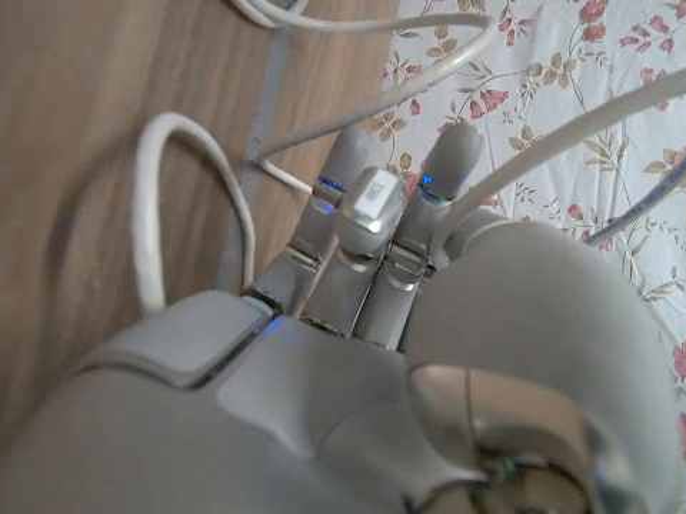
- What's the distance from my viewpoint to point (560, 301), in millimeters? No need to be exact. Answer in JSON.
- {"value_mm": 52}
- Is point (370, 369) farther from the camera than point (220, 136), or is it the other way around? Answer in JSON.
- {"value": "point (220, 136)"}
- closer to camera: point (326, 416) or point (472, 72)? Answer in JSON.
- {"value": "point (326, 416)"}
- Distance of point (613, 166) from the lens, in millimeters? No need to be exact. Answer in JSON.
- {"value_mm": 391}
